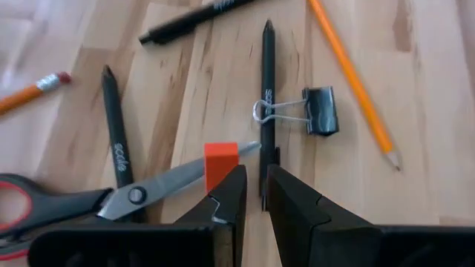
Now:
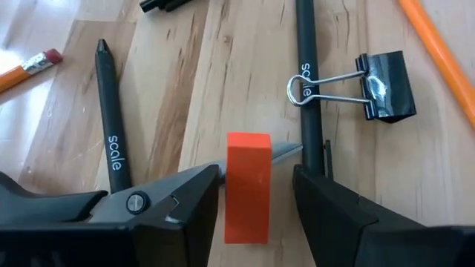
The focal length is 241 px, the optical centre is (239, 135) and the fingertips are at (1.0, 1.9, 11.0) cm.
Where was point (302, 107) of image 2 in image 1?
[262, 124]
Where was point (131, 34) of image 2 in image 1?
[130, 62]
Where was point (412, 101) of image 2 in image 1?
[337, 122]
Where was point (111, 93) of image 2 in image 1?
[115, 109]
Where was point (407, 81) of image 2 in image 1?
[334, 108]
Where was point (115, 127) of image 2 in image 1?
[119, 137]
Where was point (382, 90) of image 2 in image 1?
[318, 114]
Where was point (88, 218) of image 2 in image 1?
[101, 207]
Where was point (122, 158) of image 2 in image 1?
[126, 161]
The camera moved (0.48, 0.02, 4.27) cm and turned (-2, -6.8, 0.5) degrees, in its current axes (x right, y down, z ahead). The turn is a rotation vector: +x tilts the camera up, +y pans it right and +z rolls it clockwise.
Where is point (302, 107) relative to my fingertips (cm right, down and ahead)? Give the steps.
Match in image 1: (262, 124)
Lens distortion: small, but there's too little parallax to triangulate reliably
Depth by eye ≈ 12.1 cm
Right of the camera = (x − centre x) × depth ÷ focal length = (302 − 239) × 12.1 ÷ 241 = 3.2 cm
Down from the camera = (y − centre y) × depth ÷ focal length = (107 − 135) × 12.1 ÷ 241 = -1.4 cm
From the fingertips = (right, down, depth) − fingertips = (3.2, -1.4, 12.1) − (1.0, 1.9, 11.0) = (2.2, -3.3, 1.1) cm
Between the fingers? no
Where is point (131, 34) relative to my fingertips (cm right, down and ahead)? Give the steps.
Match in image 1: (130, 62)
Lens distortion: small
Without the rotation = (130, 62) rotated by (2, 6.8, -0.5) degrees = (161, 57)
Parallax in x = 161 − 131 = 30 px
Pixels from centre = 161 − 239 = -78 px
Depth = (focal length × move right − pixels from centre × move ahead) ÷ parallax = (241 × 0.48 − (-78) × 4.27) ÷ 30 = (115.68 − (-333.06)) ÷ 30 = 448.74 ÷ 30 = 15.0 cm
Right of the camera = (x − centre x) × depth ÷ focal length = (131 − 239) × 15.0 ÷ 241 = -6.7 cm
Down from the camera = (y − centre y) × depth ÷ focal length = (34 − 135) × 15.0 ÷ 241 = -6.3 cm
From the fingertips = (right, down, depth) − fingertips = (-6.7, -6.3, 15.0) − (1.0, 1.9, 11.0) = (-7.7, -8.2, 4.0) cm
Between the fingers? no
